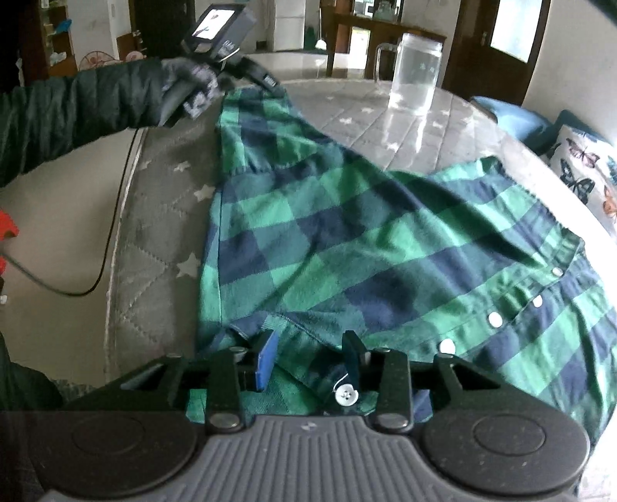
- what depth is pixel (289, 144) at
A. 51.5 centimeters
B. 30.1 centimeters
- B
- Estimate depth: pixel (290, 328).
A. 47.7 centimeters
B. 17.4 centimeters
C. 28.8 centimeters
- B
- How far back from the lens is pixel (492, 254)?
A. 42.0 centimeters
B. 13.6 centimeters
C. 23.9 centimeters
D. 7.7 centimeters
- C
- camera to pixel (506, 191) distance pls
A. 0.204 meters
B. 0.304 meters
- B
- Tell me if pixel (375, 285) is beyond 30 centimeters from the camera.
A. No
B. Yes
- A
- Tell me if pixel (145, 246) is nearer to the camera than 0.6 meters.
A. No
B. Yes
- B
